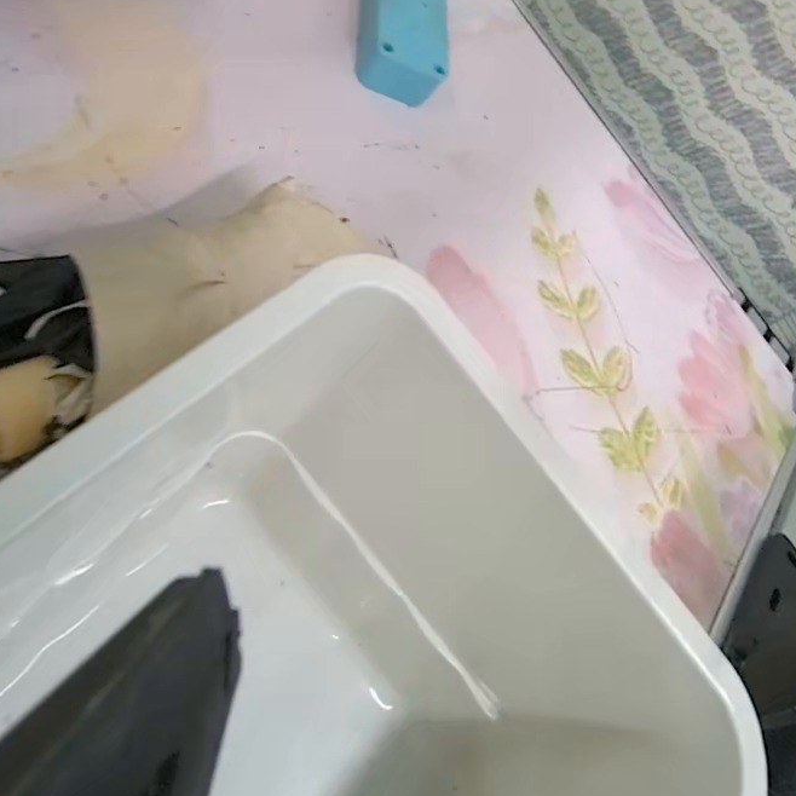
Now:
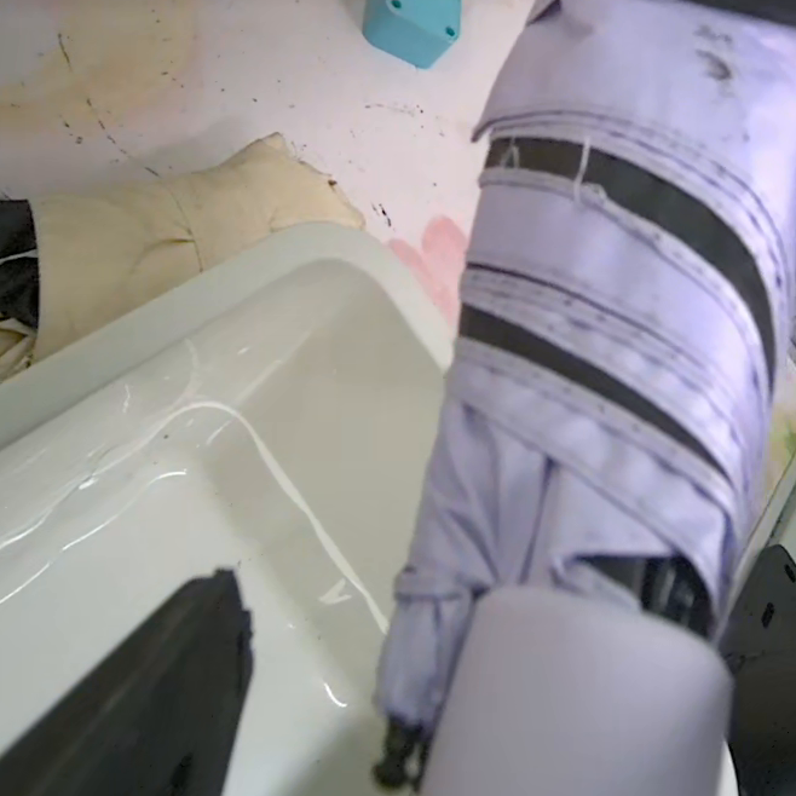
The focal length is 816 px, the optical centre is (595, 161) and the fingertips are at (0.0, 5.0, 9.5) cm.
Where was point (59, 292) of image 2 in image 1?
[112, 336]
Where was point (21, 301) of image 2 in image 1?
[76, 348]
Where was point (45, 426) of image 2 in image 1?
[113, 463]
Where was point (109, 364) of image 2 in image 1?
[173, 401]
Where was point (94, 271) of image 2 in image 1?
[142, 315]
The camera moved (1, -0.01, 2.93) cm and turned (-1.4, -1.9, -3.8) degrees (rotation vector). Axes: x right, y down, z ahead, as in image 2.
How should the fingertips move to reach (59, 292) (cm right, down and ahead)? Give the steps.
Same point in image 1: (112, 336)
Lens distortion: small
Corrected for the turn = (112, 336) rotated by (1.4, 1.9, 3.8) degrees = (140, 281)
Shift in x = 140 - 59 = 81 px
Pixels from centre = 140 - 595 = -455 px
Depth = (focal length * move right - pixels from centre * move ahead) / shift = (816 * 1 - (-455) * 2.93) / 81 = (816 - (-1333.15)) / 81 = 2149.15 / 81 = 26.5 cm
Right of the camera ~ -17.4 cm
Down from the camera ~ 4.0 cm
From the fingertips = (right, down, depth) - fingertips = (-17.4, 4.0, 26.5) - (0.0, 5.0, 9.5) = (-17.4, -1.0, 17.0) cm
Would closing now pinch that exact spot? no
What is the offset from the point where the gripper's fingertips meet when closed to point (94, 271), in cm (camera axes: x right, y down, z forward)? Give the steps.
Same point in image 1: (142, 315)
Lens distortion: small
Corrected for the turn = (142, 315) rotated by (1.4, 1.9, 3.8) degrees = (170, 263)
Shift in x = 170 - 94 = 76 px
Pixels from centre = 170 - 595 = -425 px
Depth = (focal length * move right - pixels from centre * move ahead) / shift = (816 * 1 - (-425) * 2.93) / 76 = (816 - (-1245.25)) / 76 = 2061.25 / 76 = 27.1 cm
Right of the camera ~ -16.6 cm
Down from the camera ~ 3.4 cm
From the fingertips = (right, down, depth) - fingertips = (-16.6, 3.4, 27.1) - (0.0, 5.0, 9.5) = (-16.6, -1.6, 17.6) cm
Would closing now pinch that exact spot? no
